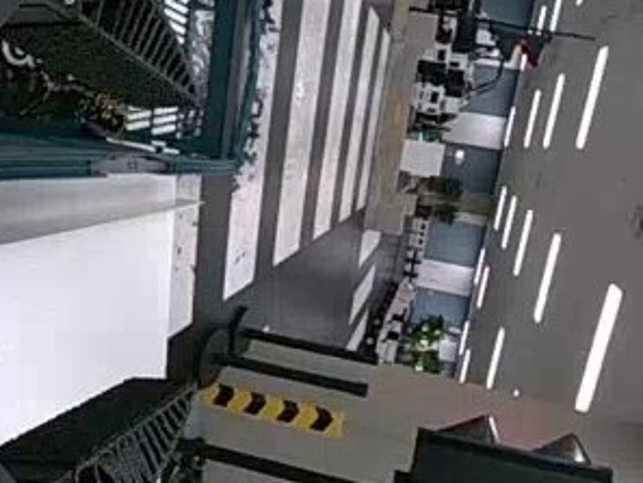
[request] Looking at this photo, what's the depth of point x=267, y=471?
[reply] 1723 millimetres
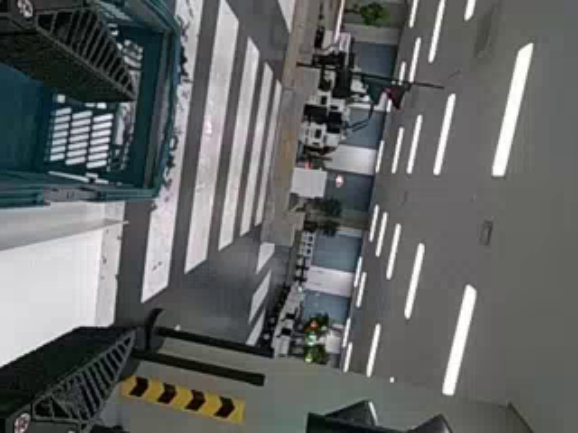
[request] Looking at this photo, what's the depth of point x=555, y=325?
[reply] 2606 millimetres
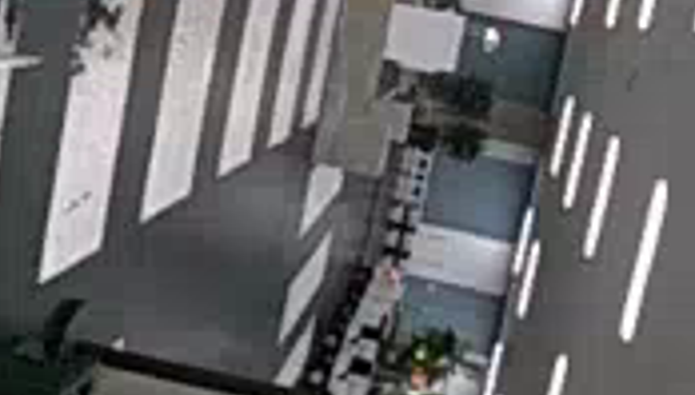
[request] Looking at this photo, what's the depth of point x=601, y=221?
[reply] 8557 millimetres
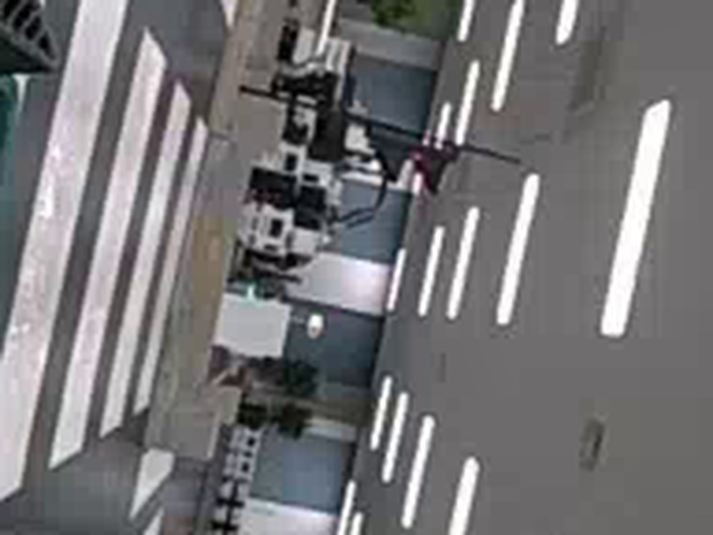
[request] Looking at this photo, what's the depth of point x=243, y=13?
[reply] 6487 millimetres
